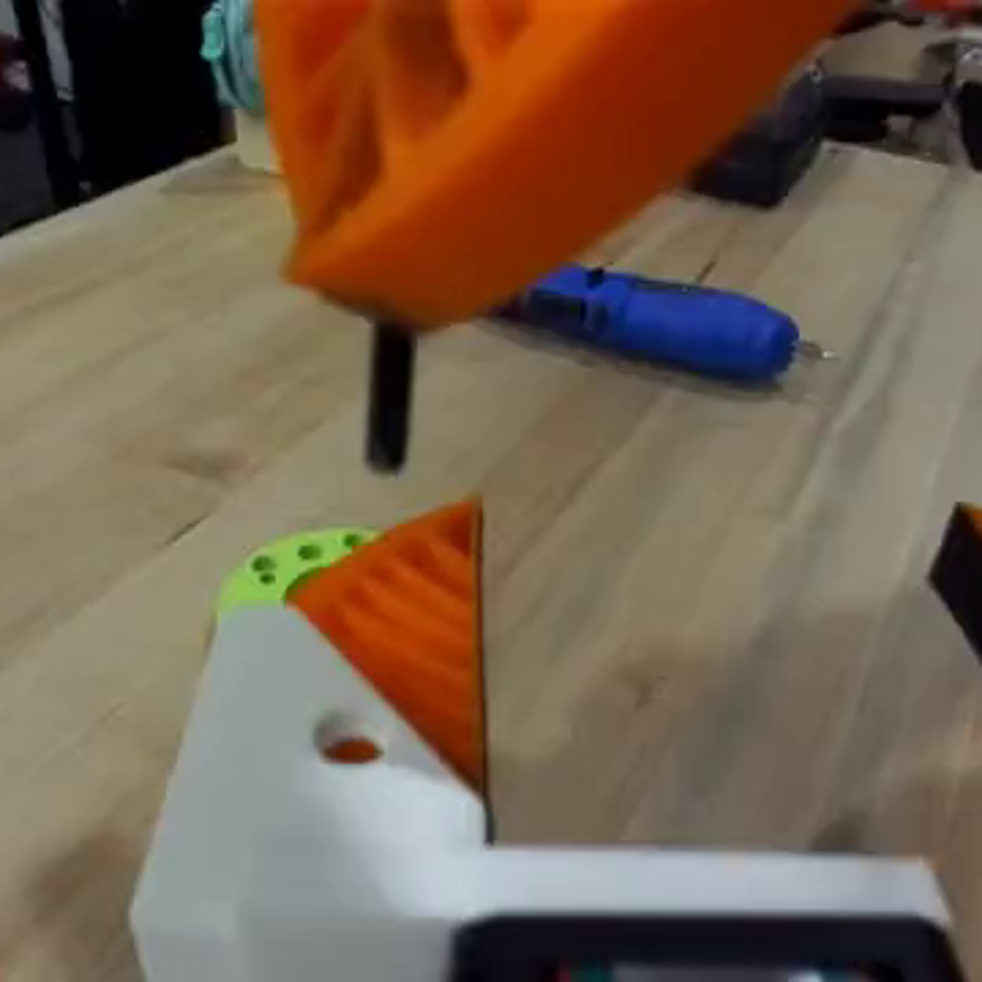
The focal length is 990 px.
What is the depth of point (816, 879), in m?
0.115
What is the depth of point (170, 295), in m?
0.622
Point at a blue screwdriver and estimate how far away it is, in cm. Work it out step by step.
Position in the image: (691, 328)
Endpoints: (654, 365), (674, 285)
Apparent size = sqrt((674 - 654)**2 + (365 - 285)**2) = 82 px
Real size ~ 4.5 cm
Distance from the camera = focal length * real size / apparent size = 990 * 4.5 / 82 = 54.3 cm
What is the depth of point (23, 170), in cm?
295.2
